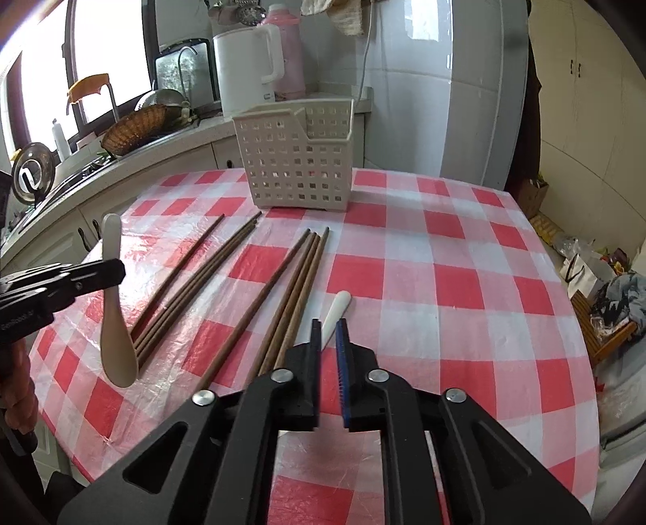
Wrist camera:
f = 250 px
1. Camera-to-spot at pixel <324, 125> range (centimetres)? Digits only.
32.4
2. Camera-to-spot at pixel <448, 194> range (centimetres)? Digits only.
38.3
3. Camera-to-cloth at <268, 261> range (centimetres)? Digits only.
28.5
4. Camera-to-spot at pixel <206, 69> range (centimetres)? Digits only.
70.7
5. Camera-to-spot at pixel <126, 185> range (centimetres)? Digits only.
48.4
